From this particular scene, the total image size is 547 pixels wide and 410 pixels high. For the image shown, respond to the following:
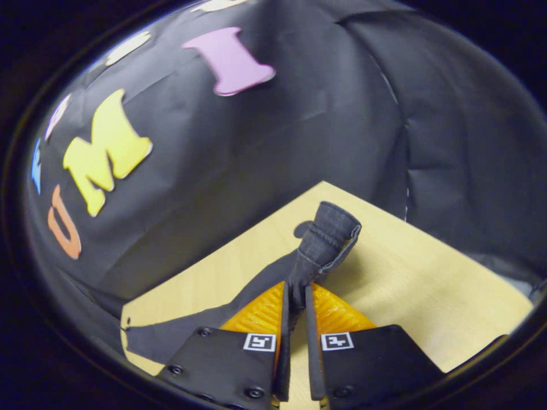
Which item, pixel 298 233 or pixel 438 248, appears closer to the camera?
pixel 438 248

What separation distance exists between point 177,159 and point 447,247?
0.566 meters

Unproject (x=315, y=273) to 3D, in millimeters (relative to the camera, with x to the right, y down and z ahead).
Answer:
(31, 58, 124)

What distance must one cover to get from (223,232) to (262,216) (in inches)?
5.14

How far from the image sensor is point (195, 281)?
1.375 feet

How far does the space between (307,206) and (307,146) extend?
203 millimetres

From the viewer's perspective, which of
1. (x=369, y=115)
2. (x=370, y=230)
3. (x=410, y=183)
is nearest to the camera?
(x=370, y=230)

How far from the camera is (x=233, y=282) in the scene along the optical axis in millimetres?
344

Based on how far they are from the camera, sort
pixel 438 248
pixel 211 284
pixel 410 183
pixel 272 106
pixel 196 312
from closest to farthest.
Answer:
pixel 438 248
pixel 196 312
pixel 211 284
pixel 272 106
pixel 410 183

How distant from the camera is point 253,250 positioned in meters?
0.404

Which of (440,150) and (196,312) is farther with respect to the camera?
(440,150)

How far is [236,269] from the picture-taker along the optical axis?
37.9 cm

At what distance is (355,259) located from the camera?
0.237 meters

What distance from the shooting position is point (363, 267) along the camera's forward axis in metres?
0.218

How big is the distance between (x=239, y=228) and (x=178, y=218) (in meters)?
0.184

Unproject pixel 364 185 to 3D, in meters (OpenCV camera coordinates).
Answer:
(0.300, -0.074, 0.543)

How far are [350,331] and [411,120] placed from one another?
0.735m

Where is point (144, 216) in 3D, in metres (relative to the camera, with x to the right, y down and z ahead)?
(-0.377, 0.032, 0.431)

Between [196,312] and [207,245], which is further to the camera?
[207,245]

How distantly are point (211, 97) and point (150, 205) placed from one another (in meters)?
0.355

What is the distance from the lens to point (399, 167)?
1.896 ft

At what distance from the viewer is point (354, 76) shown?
1.301 ft

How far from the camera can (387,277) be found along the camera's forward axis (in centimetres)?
18.2
